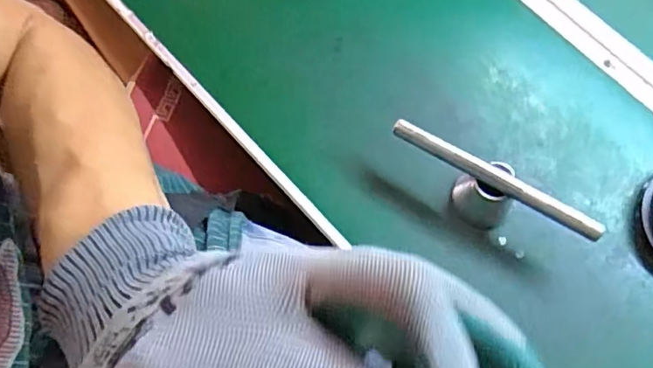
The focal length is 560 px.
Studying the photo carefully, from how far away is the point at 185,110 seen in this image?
64.0 centimetres

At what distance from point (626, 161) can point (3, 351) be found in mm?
547

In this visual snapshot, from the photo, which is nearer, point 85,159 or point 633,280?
point 85,159

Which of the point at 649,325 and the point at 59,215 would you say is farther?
the point at 649,325

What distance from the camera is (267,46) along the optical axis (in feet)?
2.388

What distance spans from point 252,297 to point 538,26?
57.0 centimetres

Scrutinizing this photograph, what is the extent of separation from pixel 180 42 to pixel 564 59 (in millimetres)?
525

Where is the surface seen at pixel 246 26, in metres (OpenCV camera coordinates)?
(-0.102, -0.204, 0.740)

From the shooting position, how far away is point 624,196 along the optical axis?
537mm

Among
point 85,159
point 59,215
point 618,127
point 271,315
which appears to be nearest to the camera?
point 271,315

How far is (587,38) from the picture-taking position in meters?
0.596

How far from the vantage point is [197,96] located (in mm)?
605

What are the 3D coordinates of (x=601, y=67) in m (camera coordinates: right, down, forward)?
(0.296, -0.124, 0.590)

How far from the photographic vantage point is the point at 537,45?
1.961 feet

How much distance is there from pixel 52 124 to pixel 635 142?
1.737ft

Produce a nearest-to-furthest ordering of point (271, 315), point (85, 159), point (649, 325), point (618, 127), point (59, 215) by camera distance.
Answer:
point (271, 315)
point (59, 215)
point (85, 159)
point (649, 325)
point (618, 127)

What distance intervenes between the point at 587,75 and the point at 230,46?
0.451 m

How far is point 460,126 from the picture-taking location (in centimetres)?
57.0

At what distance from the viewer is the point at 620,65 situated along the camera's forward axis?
23.08 inches

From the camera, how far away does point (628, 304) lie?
1.664 ft

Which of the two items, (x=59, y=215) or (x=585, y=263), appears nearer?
(x=59, y=215)

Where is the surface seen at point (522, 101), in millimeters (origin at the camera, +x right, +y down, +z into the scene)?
(203, -84, 569)
